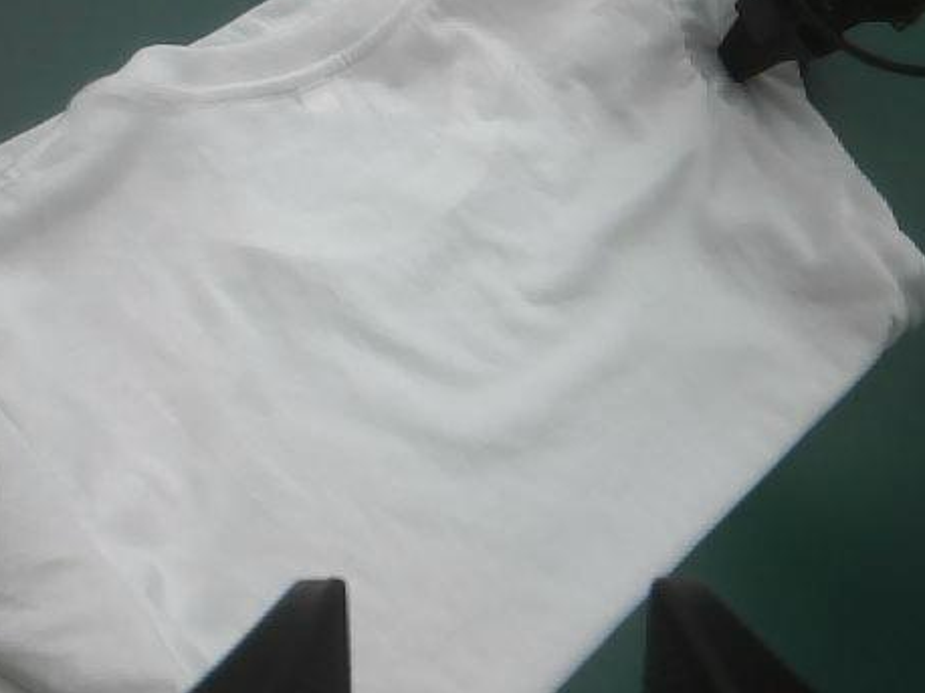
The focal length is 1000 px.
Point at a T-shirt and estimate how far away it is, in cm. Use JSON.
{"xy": [427, 289], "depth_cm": 43.3}
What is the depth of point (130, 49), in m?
0.437
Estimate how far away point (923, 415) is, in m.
0.481
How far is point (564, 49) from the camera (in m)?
0.494
